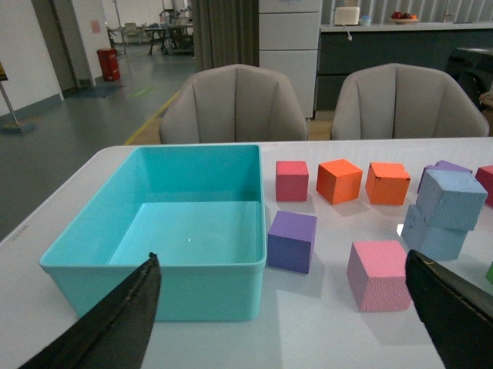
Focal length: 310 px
Relative to where the gripper currently aims, the block near column 377, row 261 lies 0.146 meters right and 0.184 meters down.
